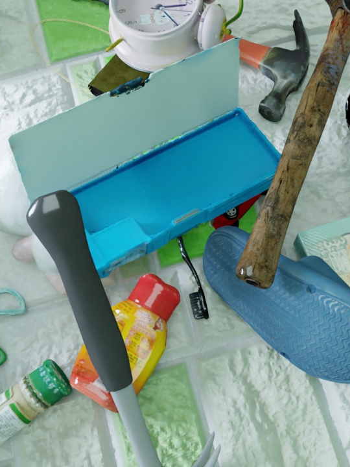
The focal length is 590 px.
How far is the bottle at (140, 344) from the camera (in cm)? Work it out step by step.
Opposite edges: (166, 283), (91, 399)
True span ≈ 13.6 cm
Span in pixels = √((166 − 91)² + (399 − 283)²) = 138 px
Depth = focal length × true span / span in pixels = 590 × 13.6 / 138 = 58.1 cm
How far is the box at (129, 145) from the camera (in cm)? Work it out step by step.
Opposite edges: (21, 178), (239, 80)
True span ≈ 22.0 cm
Span in pixels = √((239 − 21)² + (178 − 80)²) = 239 px
Depth = focal length × true span / span in pixels = 590 × 22.0 / 239 = 54.3 cm
